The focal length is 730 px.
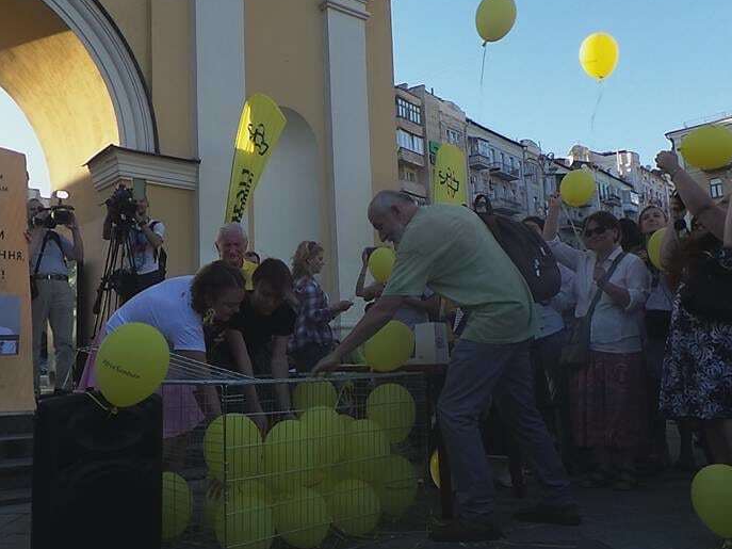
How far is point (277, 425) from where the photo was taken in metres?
3.23

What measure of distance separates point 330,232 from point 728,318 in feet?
22.3

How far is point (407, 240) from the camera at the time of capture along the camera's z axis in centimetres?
358

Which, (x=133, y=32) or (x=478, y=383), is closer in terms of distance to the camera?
(x=478, y=383)

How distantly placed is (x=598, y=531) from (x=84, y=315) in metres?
6.29

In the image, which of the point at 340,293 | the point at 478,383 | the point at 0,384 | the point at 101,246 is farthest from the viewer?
the point at 340,293

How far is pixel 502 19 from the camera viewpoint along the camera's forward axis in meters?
7.38

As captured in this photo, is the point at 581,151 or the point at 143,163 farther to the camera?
the point at 581,151

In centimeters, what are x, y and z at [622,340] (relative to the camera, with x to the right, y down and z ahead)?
(168, 43, 483)

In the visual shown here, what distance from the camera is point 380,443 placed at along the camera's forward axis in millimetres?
3682

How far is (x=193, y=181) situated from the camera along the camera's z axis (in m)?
8.52

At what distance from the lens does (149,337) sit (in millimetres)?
2808

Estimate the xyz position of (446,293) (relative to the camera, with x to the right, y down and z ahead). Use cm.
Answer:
(41, 10, 372)

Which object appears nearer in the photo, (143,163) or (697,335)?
(697,335)

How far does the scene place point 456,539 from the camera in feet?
11.4

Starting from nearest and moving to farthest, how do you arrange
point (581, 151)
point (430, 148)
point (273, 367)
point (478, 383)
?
1. point (478, 383)
2. point (273, 367)
3. point (430, 148)
4. point (581, 151)

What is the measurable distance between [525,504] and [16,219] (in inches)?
166

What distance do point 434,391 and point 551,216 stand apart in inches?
73.8

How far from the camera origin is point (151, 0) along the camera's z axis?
8.67 metres

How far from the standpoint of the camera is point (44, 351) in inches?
327

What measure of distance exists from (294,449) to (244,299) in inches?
49.1

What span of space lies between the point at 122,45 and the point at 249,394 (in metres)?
6.44

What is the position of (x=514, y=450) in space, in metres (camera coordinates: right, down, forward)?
(0.92, 1.10, 4.57)
